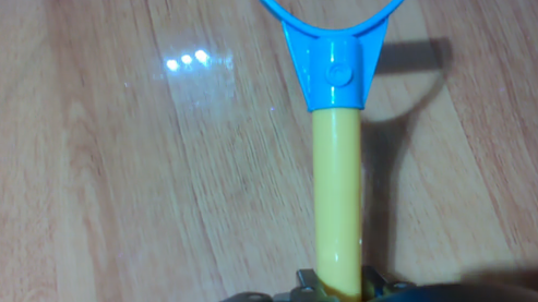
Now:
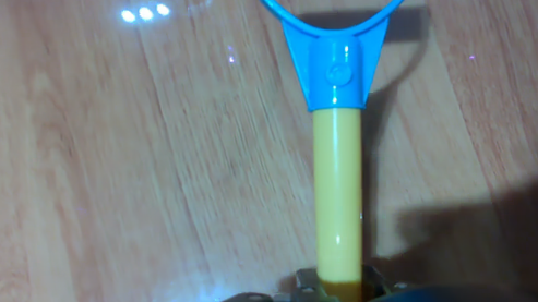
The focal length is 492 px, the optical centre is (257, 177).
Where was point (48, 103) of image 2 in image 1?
[81, 128]
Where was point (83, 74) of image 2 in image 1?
[113, 103]
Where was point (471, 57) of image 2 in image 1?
[472, 77]
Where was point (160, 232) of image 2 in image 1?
[177, 244]
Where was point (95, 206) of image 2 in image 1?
[119, 220]
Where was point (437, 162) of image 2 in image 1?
[439, 176]
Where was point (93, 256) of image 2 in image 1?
[115, 266]
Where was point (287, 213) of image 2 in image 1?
[295, 225]
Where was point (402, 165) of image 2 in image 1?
[405, 179]
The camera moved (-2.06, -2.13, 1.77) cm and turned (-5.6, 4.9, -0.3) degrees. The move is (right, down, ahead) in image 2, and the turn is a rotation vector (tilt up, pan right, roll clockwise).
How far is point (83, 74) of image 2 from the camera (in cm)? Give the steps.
Match in image 1: (113, 103)
Lens distortion: small
With the camera's turn undone = (113, 103) rotated by (5.6, -4.9, 0.3) degrees = (63, 49)
Shift in y = 49 − 74 = -25 px
Pixels from centre = 49 − 177 = -128 px
Depth = (focal length × move down − pixels from centre × move ahead) / shift = (492 × (-2.13) − (-128) × 1.77) / (-25) = (-1047.96 − (-226.56)) / (-25) = -821.4 / (-25) = 32.9 cm
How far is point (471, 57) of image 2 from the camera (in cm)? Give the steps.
Match in image 1: (472, 77)
Lens distortion: small
With the camera's turn undone = (472, 77) rotated by (5.6, -4.9, 0.3) degrees = (429, 31)
Shift in x = 429 − 471 = -42 px
Pixels from centre = 429 − 257 = 172 px
Depth = (focal length × move right − pixels from centre × move ahead) / shift = (492 × (-2.06) − 172 × 1.77) / (-42) = (-1013.52 − 304.44) / (-42) = -1317.96 / (-42) = 31.4 cm
